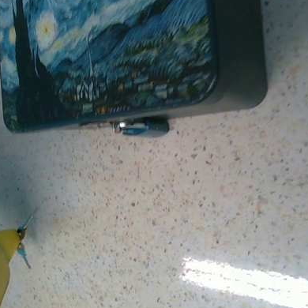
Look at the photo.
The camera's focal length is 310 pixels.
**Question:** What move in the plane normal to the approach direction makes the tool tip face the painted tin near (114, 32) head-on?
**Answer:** 2.2 centimeters left; 5.4 centimeters up

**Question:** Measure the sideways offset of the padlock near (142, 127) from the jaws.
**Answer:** 1.1 centimeters left

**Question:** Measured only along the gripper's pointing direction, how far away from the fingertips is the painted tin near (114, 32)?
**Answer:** About 9.9 centimeters

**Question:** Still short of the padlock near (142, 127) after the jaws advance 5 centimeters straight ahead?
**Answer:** Yep

